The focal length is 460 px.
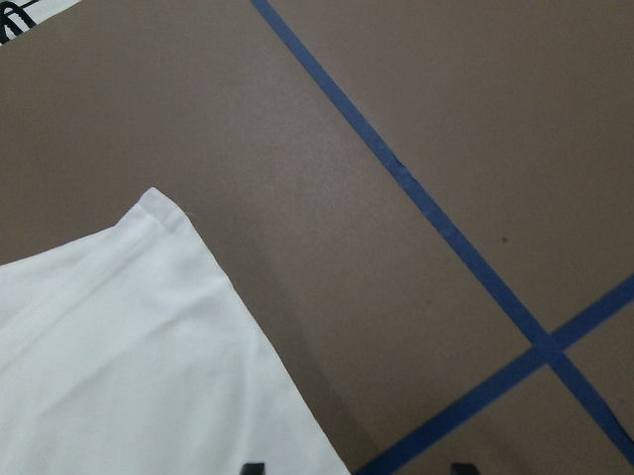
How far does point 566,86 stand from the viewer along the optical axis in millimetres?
280

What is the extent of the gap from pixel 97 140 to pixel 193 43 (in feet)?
0.323

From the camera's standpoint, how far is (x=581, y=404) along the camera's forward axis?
219mm

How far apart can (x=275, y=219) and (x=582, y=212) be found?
6.80 inches

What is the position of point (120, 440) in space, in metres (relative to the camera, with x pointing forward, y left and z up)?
(0.240, 0.104, -0.108)

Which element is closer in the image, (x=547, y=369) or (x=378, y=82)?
(x=547, y=369)

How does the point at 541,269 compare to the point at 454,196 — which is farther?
the point at 454,196

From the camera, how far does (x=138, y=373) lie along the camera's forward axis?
9.89 inches

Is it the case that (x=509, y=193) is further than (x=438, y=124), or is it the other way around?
(x=438, y=124)

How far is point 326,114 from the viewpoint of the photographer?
297mm

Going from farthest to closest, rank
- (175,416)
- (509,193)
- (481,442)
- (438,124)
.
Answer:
(438,124) → (509,193) → (175,416) → (481,442)

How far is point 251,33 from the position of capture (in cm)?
33.0

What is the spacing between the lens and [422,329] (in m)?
0.242

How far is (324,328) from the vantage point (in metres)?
0.249

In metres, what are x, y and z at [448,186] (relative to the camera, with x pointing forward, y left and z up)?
(0.268, -0.076, 0.029)

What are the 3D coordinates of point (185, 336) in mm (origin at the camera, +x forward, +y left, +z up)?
(252, 73, -56)

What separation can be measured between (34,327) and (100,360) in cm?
5.1

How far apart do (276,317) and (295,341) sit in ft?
0.057

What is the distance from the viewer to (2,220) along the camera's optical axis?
301 millimetres

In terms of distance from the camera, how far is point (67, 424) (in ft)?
0.811

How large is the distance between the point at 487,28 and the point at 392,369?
0.230 meters

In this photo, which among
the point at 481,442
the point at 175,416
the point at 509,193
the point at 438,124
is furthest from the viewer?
the point at 438,124

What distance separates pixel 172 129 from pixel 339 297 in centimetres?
16.2
